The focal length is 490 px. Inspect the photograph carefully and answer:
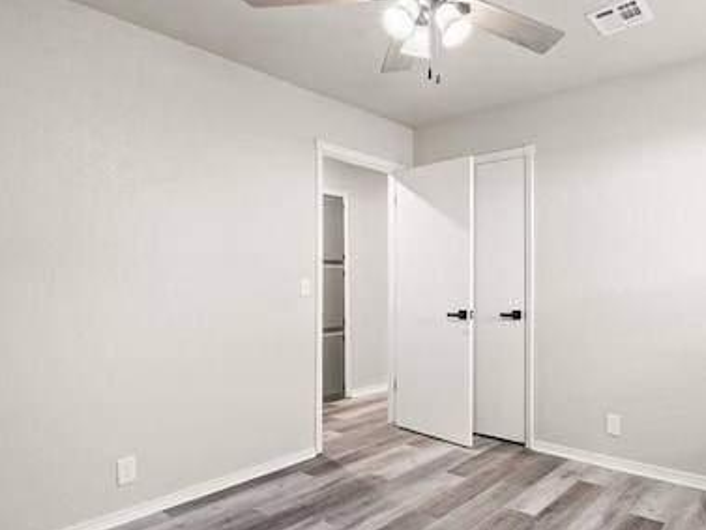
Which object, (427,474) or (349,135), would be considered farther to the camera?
(349,135)

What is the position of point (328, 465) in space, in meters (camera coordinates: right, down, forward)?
(-0.14, 1.32, 3.22)

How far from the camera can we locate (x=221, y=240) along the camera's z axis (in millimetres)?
3089

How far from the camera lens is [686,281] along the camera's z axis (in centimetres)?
256

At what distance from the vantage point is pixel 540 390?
10.6ft

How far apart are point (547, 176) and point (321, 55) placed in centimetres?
165

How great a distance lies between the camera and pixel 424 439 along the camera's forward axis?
3658 mm

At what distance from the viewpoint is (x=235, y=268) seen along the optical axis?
313cm

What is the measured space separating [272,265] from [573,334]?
6.67 feet

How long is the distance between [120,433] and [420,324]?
2.08 meters

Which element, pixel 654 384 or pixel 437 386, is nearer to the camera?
pixel 654 384

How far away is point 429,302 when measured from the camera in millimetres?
3771

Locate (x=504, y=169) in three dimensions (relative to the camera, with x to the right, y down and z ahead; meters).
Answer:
(1.14, -0.70, 3.57)

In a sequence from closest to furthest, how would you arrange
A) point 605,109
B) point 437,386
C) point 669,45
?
point 669,45 < point 605,109 < point 437,386

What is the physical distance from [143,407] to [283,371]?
833 millimetres

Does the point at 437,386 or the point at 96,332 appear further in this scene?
the point at 437,386

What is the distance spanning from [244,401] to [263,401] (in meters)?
0.13

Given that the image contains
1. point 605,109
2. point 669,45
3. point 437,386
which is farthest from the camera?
point 437,386

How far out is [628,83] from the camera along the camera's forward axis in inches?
115

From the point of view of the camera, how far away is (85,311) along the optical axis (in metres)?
2.62

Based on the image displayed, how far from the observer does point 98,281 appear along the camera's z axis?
2671 mm

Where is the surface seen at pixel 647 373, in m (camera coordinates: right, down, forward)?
(1.81, 0.67, 2.70)

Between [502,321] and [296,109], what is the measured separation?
2.04 metres
